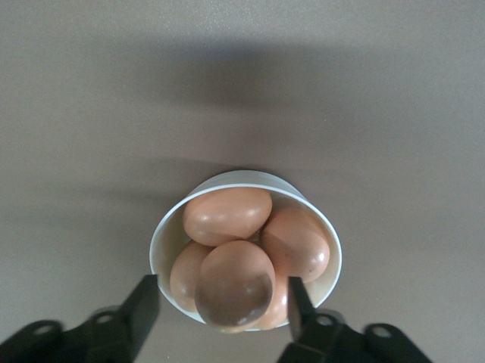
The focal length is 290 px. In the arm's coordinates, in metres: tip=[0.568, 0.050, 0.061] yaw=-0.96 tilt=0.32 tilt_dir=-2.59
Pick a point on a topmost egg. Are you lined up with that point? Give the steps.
Topmost egg: at (235, 291)
Spot straight below the gripper: (225, 289)
Offset right in the image: about 0.006 m
Offset up in the image: about 0.010 m
Image right, in the arm's axes = (cos(yaw), sin(yaw)) = (cos(-0.96), sin(-0.96)) = (0.574, -0.819)
Image up, in the arm's axes = (-sin(yaw), cos(yaw)) = (0.819, 0.574)
Move = offset right * image right + offset up * image up = 0.006 * (0.574, -0.819) + 0.010 * (0.819, 0.574) = (0.012, 0.001) m
New position = tip + move = (0.568, 0.050) + (0.012, 0.001) = (0.580, 0.051) m
Distance to move = sqrt(0.012^2 + 0.001^2) = 0.012 m
Lined up (within 0.02 m)? 0.012 < 0.02, so yes
